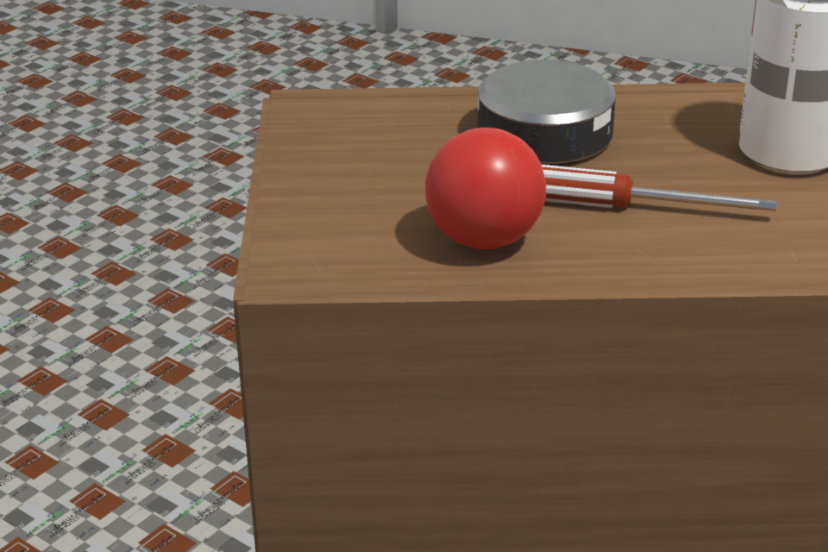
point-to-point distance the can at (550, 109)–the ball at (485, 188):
0.130 m
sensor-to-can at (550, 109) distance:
0.922 m
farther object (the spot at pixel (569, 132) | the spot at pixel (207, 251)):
The spot at pixel (207, 251)
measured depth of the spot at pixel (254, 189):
0.914 m
